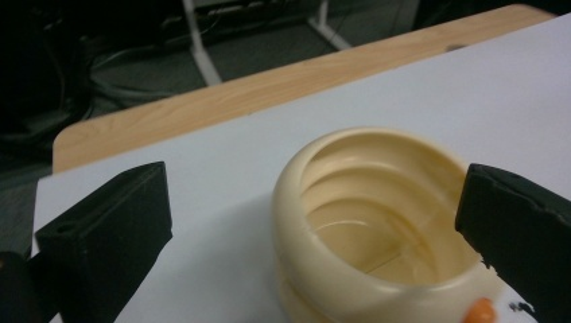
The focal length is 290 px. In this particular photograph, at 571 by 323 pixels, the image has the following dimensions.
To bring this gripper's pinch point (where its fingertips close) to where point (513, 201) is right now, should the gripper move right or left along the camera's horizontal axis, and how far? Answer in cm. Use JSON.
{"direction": "right", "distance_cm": 4.1}

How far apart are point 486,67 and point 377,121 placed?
192 mm

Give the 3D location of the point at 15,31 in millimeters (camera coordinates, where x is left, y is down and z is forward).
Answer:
(858, -414, 925)

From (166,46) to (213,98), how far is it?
66.20 inches

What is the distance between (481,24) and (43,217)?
2.157ft

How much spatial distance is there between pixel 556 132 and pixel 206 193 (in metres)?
0.349

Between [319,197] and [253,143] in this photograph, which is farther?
[253,143]

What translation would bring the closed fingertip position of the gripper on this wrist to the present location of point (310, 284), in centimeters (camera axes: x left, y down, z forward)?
(0.0, 4.1, 0.1)

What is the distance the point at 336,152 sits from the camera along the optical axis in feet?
0.536

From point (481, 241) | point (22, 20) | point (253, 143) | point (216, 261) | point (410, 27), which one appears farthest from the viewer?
point (410, 27)

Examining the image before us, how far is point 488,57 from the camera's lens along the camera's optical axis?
0.391 meters

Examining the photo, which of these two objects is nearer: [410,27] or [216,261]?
[216,261]

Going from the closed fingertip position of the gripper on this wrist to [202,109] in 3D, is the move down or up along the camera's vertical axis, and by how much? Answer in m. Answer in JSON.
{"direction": "up", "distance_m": 0.070}

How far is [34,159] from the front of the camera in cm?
109.3

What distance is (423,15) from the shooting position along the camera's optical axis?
1.369 meters

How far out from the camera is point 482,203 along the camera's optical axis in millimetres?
73

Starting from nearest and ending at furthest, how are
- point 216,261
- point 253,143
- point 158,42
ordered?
point 216,261 → point 253,143 → point 158,42

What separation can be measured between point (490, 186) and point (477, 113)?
0.296 m

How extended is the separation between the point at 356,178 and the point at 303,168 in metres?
0.047

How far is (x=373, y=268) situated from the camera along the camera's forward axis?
0.202 meters

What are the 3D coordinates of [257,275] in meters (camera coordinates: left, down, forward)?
(0.019, 0.079, 0.203)

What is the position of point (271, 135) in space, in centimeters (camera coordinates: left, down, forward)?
(1.4, -2.7, 29.4)

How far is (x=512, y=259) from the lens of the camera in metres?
0.065

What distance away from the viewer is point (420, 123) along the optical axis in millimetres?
304

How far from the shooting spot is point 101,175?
26.2 cm

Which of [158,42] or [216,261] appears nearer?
[216,261]

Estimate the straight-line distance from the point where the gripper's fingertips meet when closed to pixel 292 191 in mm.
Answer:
25
